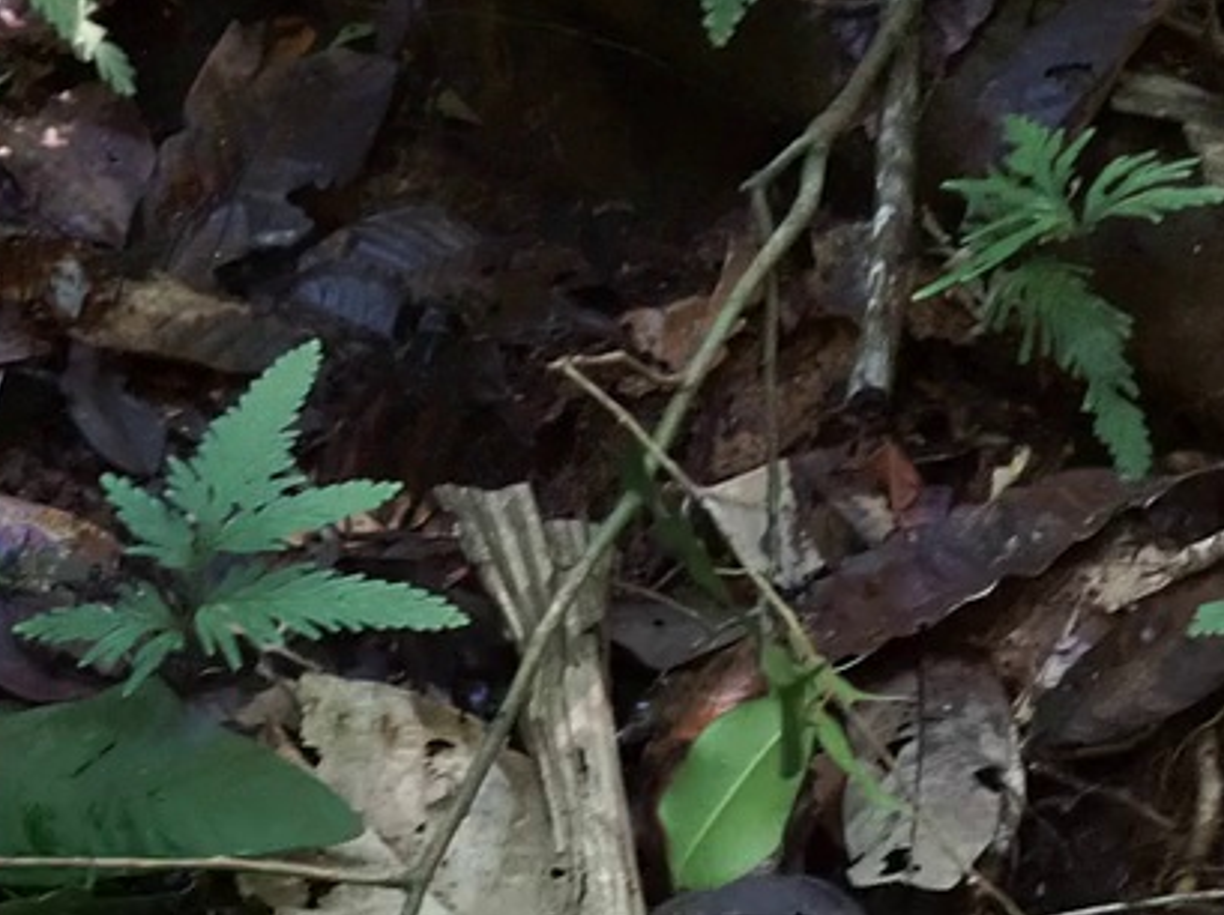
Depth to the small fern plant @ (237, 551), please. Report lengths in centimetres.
The small fern plant @ (237, 551) appears at a camera distance of 65.3 cm.
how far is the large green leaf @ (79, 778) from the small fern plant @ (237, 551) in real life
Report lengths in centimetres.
The vector from the small fern plant @ (237, 551) to the large green leaf @ (79, 778) has a length of 6.8 cm.
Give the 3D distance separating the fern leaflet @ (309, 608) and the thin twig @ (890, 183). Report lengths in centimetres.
In the real scene, the fern leaflet @ (309, 608) and the thin twig @ (890, 183) are separated by 22.8 cm, point to point.
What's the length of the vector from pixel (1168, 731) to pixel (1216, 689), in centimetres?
Measured in 3D, the distance from pixel (1168, 731) to pixel (1216, 689) is 1.5 cm.
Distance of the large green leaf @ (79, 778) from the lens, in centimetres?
From the lens, the large green leaf @ (79, 778) is about 62.4 cm away.
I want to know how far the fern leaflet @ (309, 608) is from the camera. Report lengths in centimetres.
In this image, the depth of the fern leaflet @ (309, 608) is roughly 63.6 cm.
